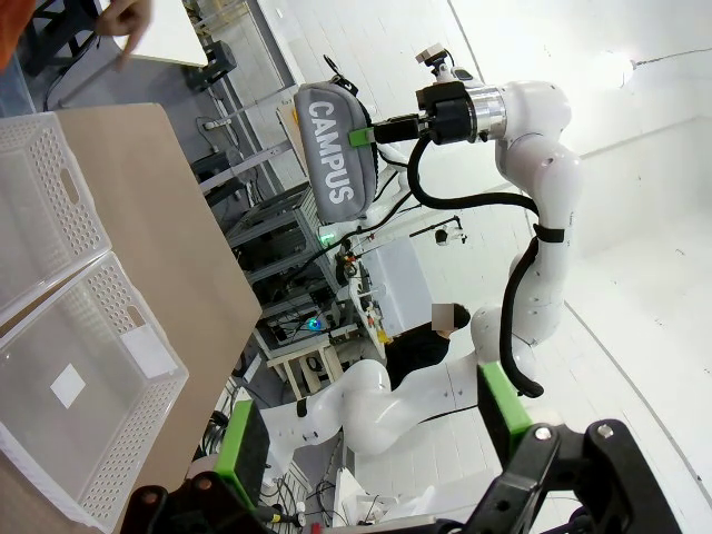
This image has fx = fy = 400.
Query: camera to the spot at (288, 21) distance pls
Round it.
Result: 3.3 m
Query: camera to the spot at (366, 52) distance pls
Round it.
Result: 3.4 m
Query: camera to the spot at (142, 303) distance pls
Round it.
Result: 0.5 m
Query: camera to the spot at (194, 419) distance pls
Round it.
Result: 0.6 m
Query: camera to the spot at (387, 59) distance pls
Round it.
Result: 3.4 m
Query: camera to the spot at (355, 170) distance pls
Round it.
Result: 0.6 m
